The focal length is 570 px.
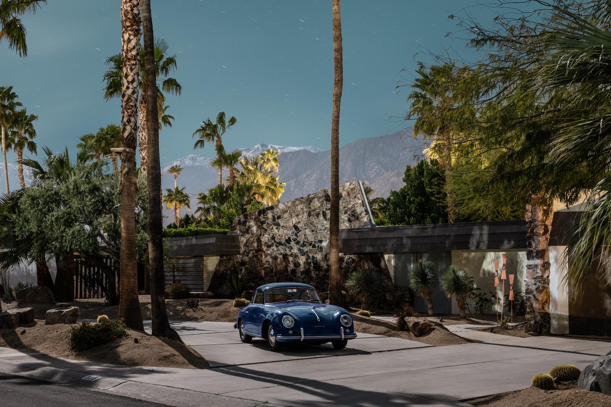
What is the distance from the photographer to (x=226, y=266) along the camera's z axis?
3030 cm

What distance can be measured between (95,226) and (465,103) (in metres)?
16.2

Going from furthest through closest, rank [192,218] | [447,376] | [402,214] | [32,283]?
[192,218]
[402,214]
[32,283]
[447,376]

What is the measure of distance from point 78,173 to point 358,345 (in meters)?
14.4

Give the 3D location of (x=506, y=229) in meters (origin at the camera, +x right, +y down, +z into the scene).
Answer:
(7.11, 0.93, 20.14)

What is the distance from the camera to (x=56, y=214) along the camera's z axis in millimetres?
22031

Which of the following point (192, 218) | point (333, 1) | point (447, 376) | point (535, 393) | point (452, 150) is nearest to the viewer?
point (535, 393)

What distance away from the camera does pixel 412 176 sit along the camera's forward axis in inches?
1403

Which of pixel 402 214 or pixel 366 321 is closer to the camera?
pixel 366 321

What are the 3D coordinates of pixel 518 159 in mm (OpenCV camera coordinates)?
(3641, -751, 9719)

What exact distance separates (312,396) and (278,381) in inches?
53.8

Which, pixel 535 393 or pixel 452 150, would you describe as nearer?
pixel 535 393

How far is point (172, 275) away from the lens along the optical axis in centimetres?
3259

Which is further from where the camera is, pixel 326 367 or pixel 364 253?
pixel 364 253

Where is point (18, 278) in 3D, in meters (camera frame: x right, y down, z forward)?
(-36.46, 9.58, 72.19)

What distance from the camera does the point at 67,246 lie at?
21938 mm

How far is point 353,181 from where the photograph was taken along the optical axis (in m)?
25.5

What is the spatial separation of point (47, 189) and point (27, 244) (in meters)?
2.49

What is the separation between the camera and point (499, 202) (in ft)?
59.1

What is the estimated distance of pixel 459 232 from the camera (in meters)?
21.4

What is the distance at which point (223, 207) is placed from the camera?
43750 mm

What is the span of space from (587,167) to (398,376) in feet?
15.2

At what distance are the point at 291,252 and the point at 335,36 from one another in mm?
10754
